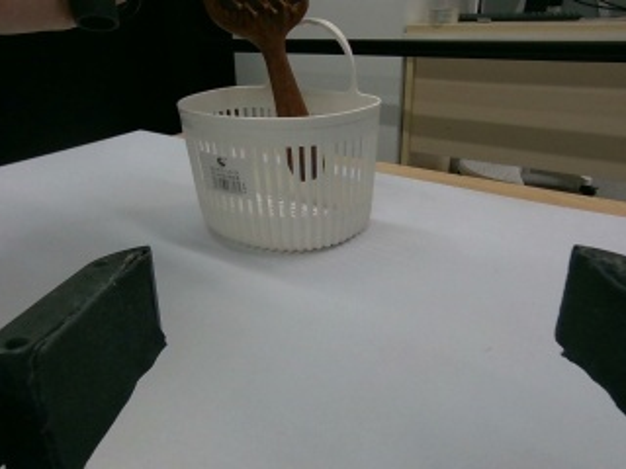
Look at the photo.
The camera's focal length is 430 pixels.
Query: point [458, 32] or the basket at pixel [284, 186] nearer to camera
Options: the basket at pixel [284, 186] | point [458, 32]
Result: the basket at pixel [284, 186]
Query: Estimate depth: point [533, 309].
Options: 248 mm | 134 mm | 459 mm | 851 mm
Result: 248 mm
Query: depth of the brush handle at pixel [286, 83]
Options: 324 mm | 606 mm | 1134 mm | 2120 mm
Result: 324 mm
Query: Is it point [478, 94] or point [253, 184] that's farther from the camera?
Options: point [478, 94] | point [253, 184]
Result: point [478, 94]
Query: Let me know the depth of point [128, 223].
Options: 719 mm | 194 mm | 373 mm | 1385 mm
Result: 373 mm
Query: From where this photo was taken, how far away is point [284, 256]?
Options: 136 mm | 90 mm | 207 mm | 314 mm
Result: 314 mm
